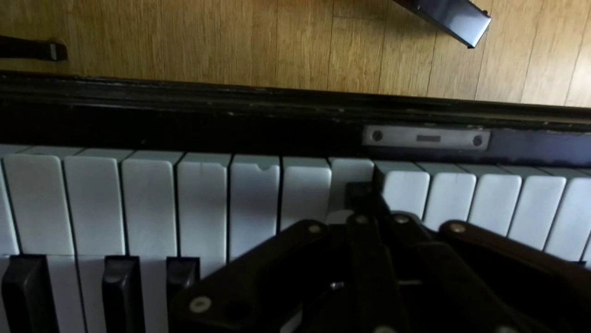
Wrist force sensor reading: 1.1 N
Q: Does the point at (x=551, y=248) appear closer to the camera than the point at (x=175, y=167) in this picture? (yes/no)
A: No.
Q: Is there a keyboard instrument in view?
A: Yes, there is.
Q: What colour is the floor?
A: Light yellowish brown
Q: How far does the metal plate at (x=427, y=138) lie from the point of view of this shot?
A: That's 0.177 m.
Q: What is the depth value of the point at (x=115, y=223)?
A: That's 0.154 m.
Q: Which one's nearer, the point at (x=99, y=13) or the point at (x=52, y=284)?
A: The point at (x=52, y=284), it seems.
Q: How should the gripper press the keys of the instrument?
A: Press each one gently near its front edge and let it spring back up.
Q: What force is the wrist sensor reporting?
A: The wrist sensor is reporting a force of 1.1 N.
